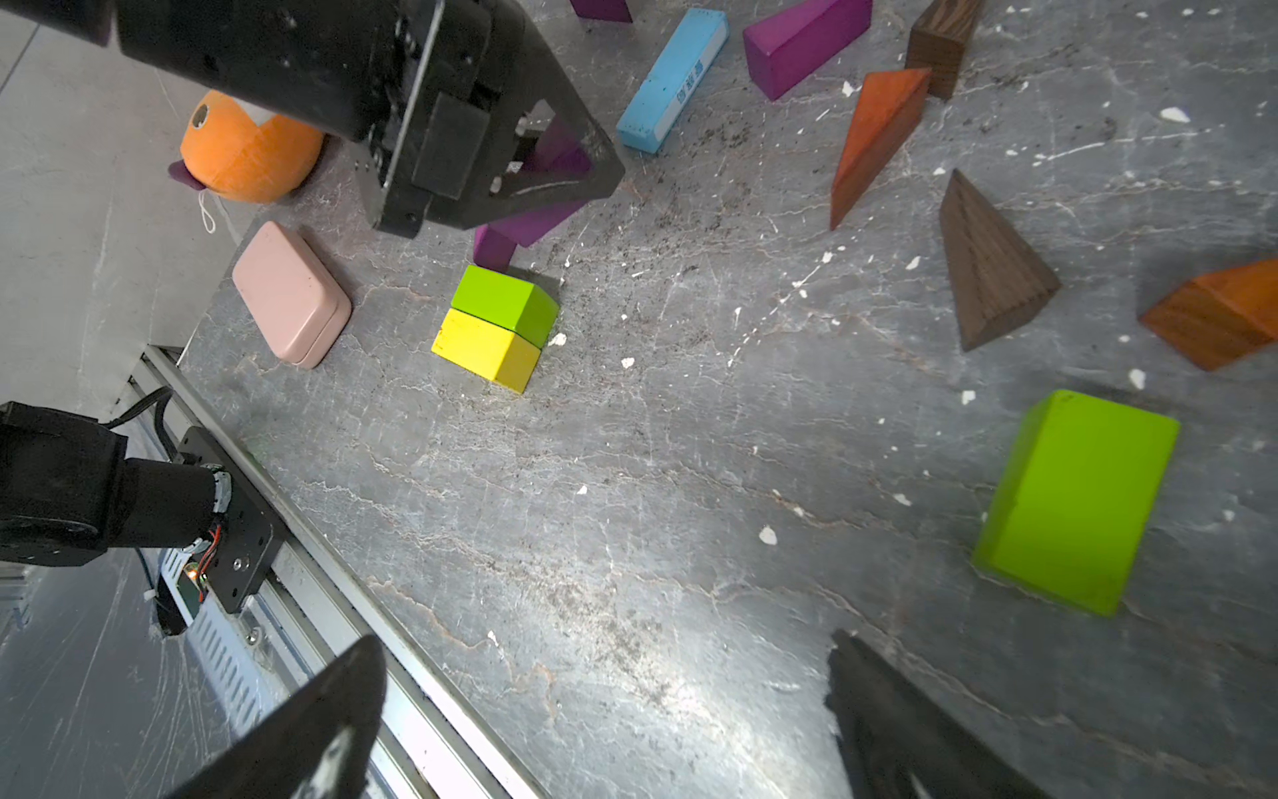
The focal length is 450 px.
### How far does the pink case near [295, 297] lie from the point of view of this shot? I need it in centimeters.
about 37 centimeters

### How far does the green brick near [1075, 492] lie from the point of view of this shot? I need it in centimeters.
about 14 centimeters

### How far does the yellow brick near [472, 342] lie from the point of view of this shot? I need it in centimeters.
about 27 centimeters

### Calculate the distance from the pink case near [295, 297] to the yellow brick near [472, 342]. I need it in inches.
about 8 inches

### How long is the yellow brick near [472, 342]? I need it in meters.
about 0.06 meters

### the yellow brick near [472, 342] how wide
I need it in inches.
about 1 inch

